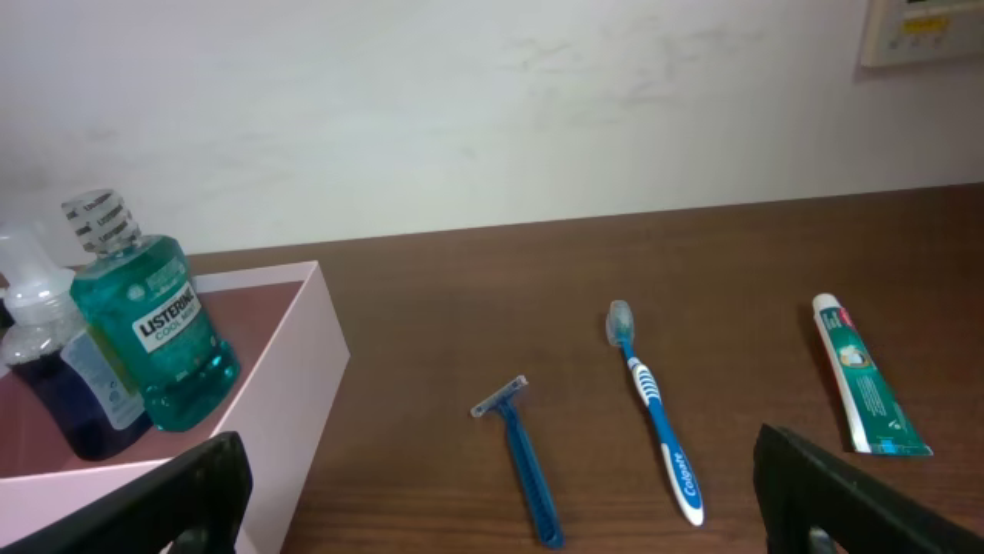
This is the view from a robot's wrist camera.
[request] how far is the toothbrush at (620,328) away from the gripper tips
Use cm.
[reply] The gap from the gripper tips to the toothbrush at (620,328) is around 30.8cm.
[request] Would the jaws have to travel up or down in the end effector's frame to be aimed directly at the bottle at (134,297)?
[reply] To aim directly at the bottle at (134,297), the end effector must shift, in its own frame, down.
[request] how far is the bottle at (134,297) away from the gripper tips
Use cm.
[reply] The gap from the gripper tips to the bottle at (134,297) is around 32.7cm.
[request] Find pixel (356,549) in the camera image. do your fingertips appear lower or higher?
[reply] In the camera image, the fingertips appear higher than pixel (356,549).
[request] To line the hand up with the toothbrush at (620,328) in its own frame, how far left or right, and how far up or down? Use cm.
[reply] The alignment correction needed for the toothbrush at (620,328) in gripper coordinates is 10.1cm to the right and 12.6cm down.
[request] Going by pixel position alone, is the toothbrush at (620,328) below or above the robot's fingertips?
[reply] The toothbrush at (620,328) appears above the robot's fingertips in the image.
